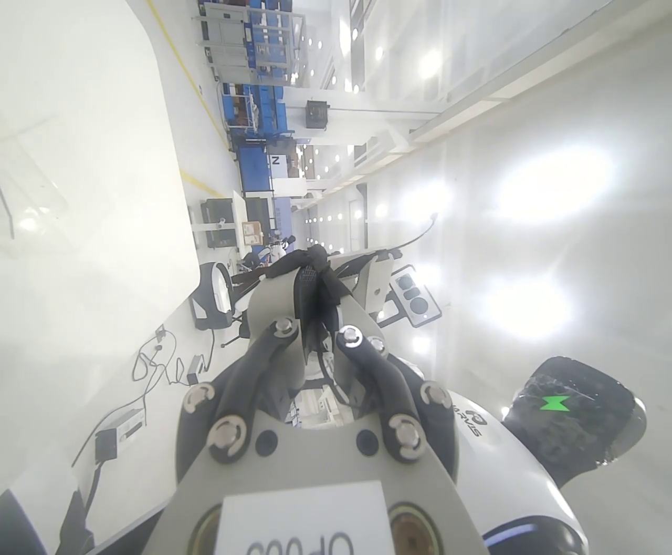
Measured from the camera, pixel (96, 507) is 91 cm away.
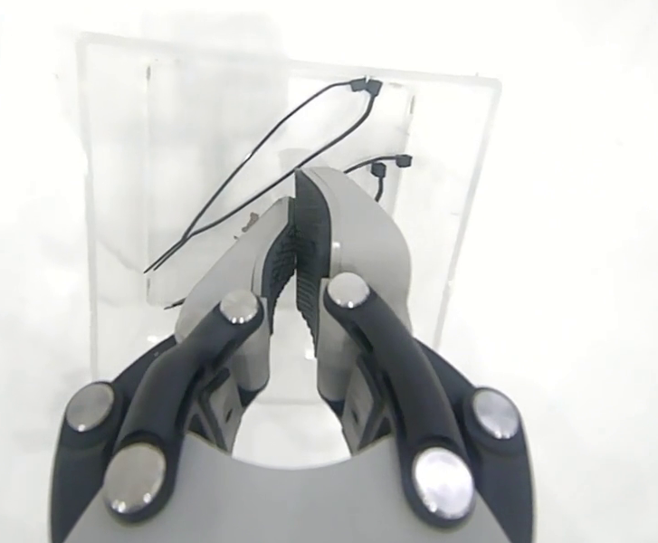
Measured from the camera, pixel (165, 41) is 11 cm away.
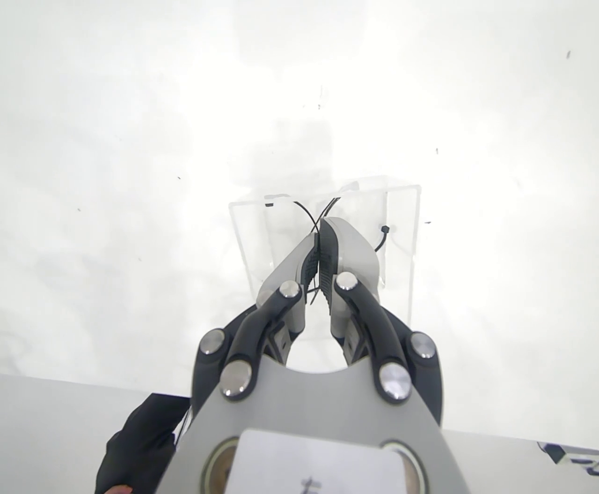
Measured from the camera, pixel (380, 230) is 15 cm away.
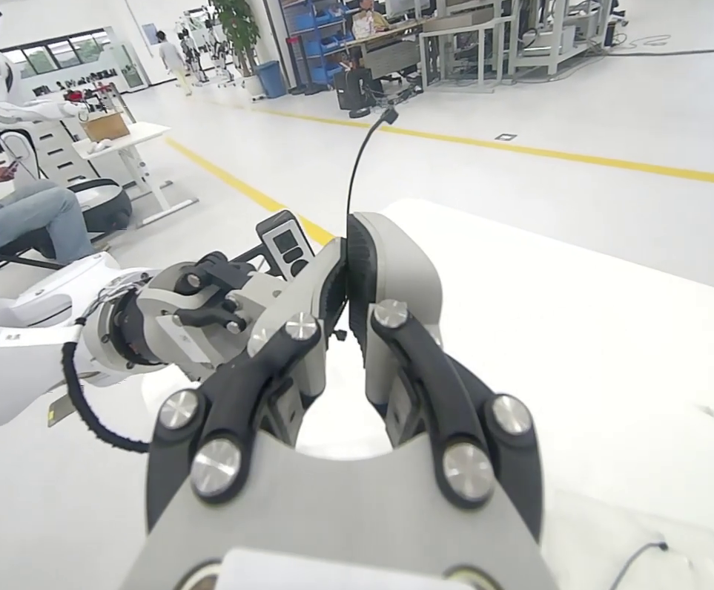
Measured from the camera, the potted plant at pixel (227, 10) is 392 cm away.
